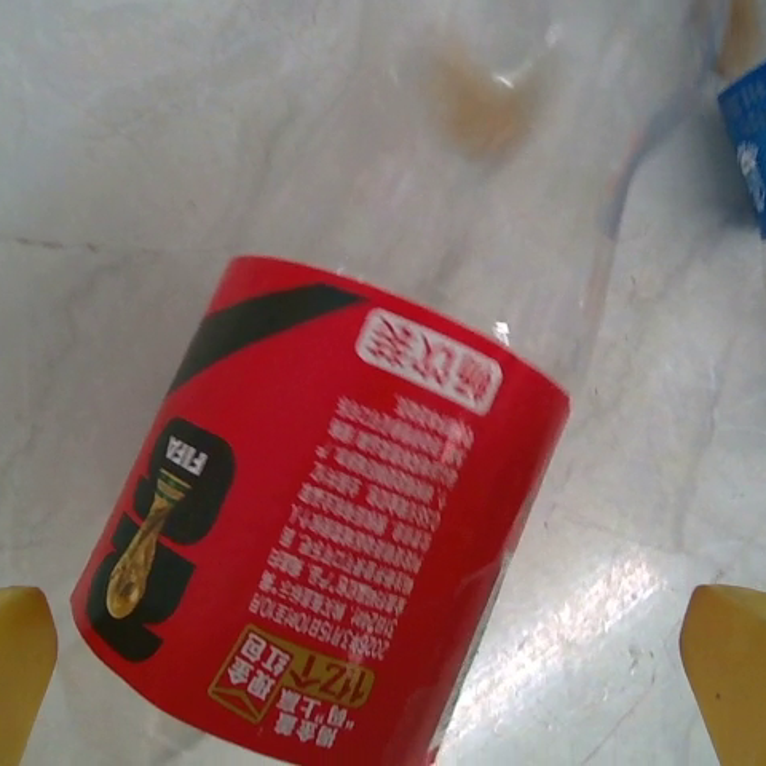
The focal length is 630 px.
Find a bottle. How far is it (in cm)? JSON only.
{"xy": [292, 578], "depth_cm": 8.1}
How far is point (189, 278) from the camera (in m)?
0.148
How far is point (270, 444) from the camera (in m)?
0.082
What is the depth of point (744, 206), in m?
0.184
